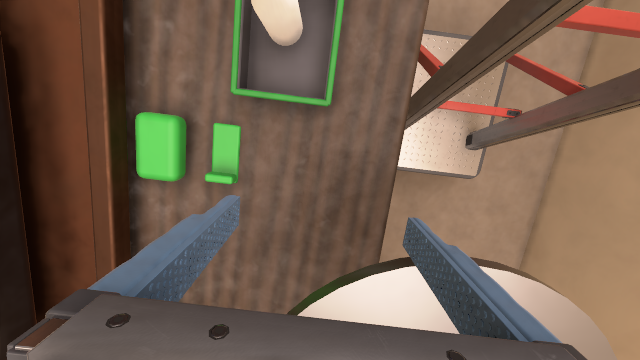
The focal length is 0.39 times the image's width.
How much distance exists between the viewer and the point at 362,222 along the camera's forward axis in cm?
63.0

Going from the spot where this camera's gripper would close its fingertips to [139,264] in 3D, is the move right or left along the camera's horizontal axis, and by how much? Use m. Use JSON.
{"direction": "left", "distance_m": 0.072}

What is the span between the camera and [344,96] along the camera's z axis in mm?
568

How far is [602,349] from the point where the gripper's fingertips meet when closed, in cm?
26.8

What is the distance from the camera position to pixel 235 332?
0.064m

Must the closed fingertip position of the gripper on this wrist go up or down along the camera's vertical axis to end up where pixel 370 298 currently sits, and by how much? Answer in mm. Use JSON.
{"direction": "down", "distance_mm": 66}

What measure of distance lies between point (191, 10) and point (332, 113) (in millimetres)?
350

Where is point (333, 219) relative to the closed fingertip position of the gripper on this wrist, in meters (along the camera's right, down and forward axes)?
(0.030, 0.062, 0.423)

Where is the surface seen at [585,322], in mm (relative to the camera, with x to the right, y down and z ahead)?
(224, 120, 223)

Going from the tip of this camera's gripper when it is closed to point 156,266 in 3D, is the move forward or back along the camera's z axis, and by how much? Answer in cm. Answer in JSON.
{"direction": "back", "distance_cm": 10.2}

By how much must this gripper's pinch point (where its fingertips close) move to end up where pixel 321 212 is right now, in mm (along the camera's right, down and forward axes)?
(1, 45, 419)

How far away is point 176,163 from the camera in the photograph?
55.5 cm

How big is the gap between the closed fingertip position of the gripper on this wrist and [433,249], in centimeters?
8.2

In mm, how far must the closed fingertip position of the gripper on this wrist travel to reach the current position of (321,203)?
415

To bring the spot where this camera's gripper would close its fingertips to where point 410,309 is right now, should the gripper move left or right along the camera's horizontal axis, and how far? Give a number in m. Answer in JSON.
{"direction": "right", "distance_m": 0.073}

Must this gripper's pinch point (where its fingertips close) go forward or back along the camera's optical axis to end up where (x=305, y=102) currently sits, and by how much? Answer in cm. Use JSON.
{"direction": "forward", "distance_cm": 29.7}

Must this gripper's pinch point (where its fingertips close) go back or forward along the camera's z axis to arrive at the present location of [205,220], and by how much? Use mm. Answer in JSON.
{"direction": "back", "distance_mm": 57}

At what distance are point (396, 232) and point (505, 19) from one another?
1208 millimetres

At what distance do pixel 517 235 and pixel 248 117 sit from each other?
5.323ft

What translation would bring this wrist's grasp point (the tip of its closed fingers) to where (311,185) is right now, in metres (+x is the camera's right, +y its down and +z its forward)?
(-0.022, -0.019, 0.405)
